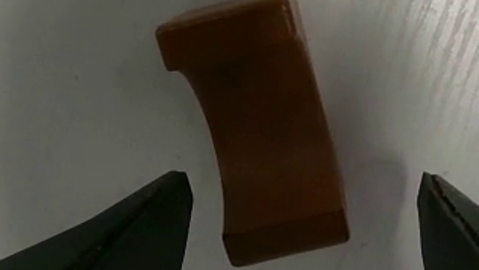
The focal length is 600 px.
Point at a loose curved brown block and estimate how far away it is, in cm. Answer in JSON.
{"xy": [253, 126], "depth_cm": 14.4}
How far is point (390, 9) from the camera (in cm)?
15.4
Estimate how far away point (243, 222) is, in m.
0.140
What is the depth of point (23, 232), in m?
0.170
